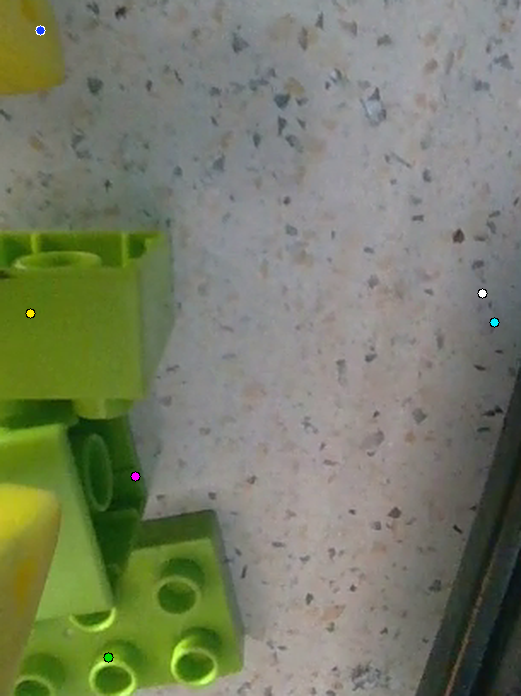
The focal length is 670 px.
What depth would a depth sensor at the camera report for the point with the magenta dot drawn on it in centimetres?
12.9 cm.
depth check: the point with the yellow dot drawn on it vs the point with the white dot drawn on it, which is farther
The point with the white dot drawn on it.
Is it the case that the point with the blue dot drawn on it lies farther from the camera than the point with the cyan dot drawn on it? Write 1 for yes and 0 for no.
0
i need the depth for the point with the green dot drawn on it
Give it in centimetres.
13.2 cm.
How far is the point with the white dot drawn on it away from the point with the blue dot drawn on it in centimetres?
8.7 cm.
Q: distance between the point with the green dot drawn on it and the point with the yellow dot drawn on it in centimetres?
7.5 cm.
